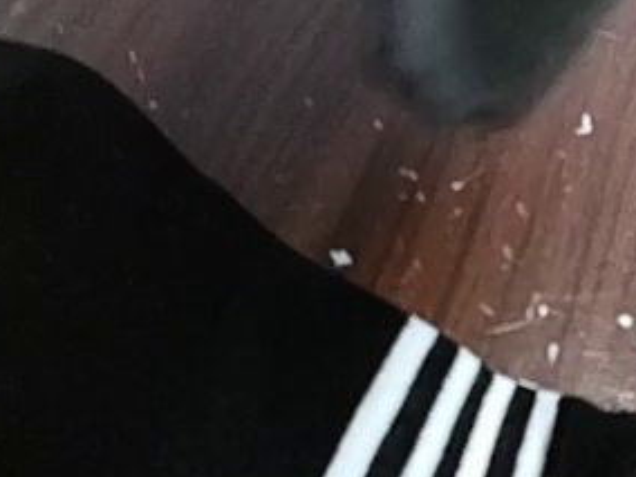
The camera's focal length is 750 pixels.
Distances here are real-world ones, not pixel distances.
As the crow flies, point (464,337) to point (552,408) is 19 mm.
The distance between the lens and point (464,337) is 121 mm.
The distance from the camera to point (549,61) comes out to 76 mm.
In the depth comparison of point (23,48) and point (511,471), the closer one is point (511,471).
